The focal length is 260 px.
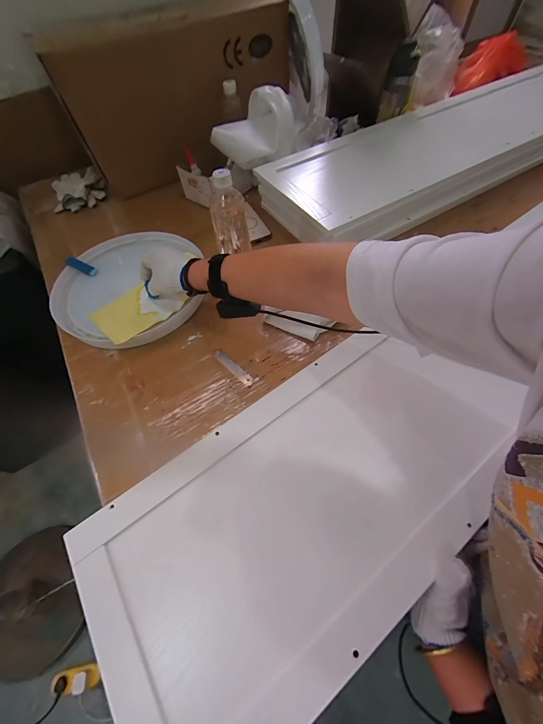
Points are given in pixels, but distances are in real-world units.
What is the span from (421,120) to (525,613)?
1089 millimetres

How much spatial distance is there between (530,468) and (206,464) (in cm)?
34.3

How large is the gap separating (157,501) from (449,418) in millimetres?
431

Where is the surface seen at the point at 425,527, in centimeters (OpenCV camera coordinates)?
(18.9, 20.3, 32.4)

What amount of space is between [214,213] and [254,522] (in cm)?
51.3

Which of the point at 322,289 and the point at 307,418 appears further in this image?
the point at 307,418

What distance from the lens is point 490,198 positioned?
678mm

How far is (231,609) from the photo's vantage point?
0.976 ft

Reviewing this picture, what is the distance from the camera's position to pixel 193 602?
30.1cm

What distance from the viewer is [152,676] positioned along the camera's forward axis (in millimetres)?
271

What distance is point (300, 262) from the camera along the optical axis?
0.307 meters

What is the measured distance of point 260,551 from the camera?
0.327 m

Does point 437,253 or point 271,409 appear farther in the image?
point 271,409

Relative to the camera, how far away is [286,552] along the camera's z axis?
1.070 ft

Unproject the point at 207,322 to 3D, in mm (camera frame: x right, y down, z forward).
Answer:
(-125, -76, 516)

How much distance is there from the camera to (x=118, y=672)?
27.0 cm

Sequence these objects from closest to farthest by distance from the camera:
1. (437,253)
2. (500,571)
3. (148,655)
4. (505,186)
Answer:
(437,253), (500,571), (148,655), (505,186)

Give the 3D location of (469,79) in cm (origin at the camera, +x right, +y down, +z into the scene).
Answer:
(71.1, -101.7, 94.9)

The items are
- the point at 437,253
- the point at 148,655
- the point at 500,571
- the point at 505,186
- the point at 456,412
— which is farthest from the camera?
the point at 505,186

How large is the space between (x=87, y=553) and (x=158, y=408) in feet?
0.642

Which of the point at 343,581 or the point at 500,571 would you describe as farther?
the point at 343,581

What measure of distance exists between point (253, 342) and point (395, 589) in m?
0.388

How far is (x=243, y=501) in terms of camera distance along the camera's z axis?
0.351m
